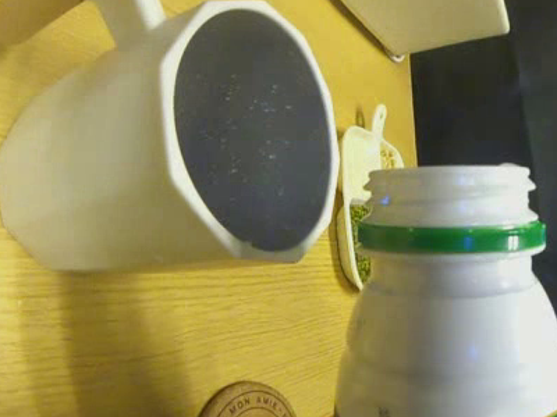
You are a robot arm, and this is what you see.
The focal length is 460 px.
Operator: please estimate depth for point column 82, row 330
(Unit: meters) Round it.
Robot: ~0.17 meters
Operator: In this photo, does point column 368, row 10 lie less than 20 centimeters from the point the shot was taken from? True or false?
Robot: False
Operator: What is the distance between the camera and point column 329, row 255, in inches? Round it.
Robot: ~14 inches
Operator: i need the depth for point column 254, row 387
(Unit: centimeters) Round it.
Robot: ~25 centimeters
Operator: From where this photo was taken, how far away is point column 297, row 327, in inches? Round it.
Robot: ~12 inches
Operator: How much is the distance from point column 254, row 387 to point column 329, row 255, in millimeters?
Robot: ~149 millimeters
